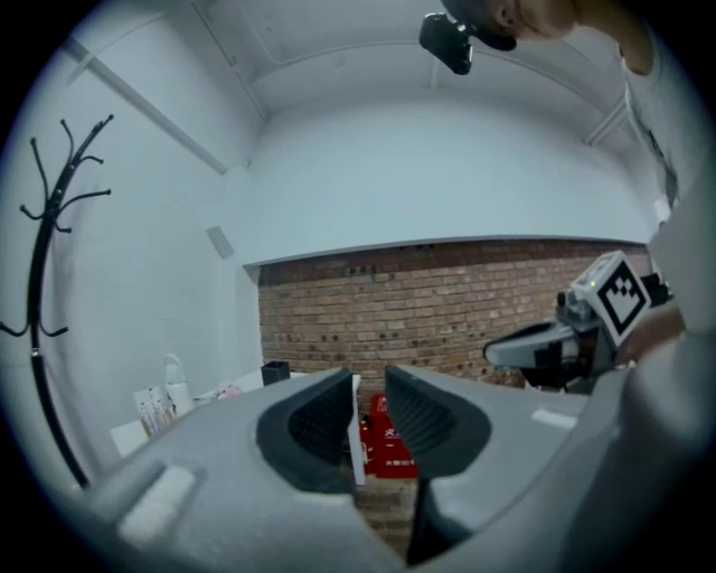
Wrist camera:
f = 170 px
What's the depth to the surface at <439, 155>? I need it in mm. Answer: 863
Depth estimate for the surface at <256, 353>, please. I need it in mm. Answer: 996
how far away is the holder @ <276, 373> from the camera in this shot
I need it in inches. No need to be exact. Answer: 22
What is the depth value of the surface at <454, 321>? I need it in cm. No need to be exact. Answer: 89
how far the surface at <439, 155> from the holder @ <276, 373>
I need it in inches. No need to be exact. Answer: 57
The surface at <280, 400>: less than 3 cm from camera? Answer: no
